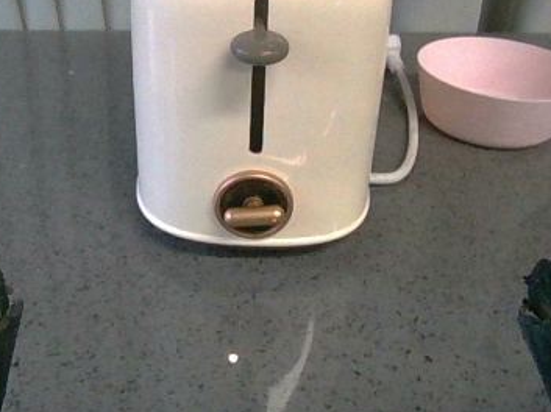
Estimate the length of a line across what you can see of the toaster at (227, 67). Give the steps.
True span: about 12.0 cm
Edges: (133, 67), (384, 67)
Span in the image = 384 - 133 = 251 px
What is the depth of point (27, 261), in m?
0.340
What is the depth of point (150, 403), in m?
0.262
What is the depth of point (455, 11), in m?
0.647
